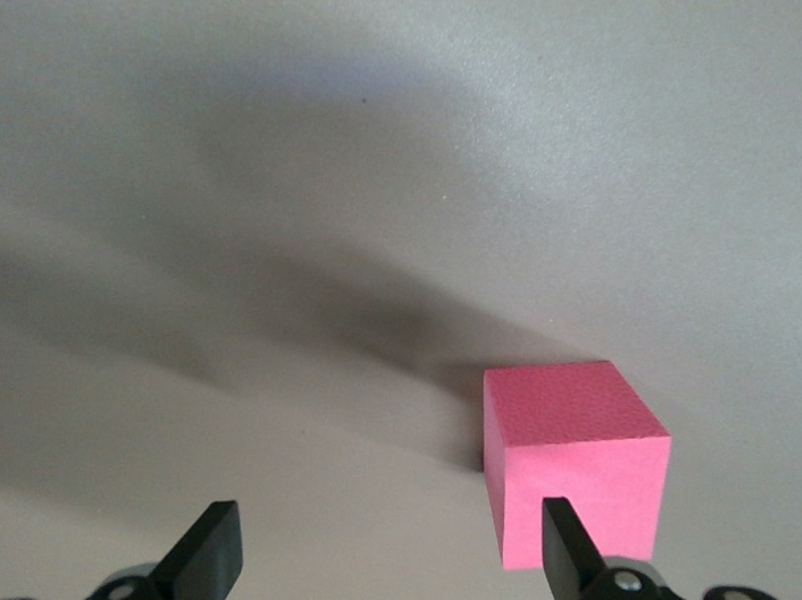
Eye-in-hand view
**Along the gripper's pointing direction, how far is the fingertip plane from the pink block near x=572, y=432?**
0.9 in

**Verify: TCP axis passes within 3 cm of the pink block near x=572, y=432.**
No

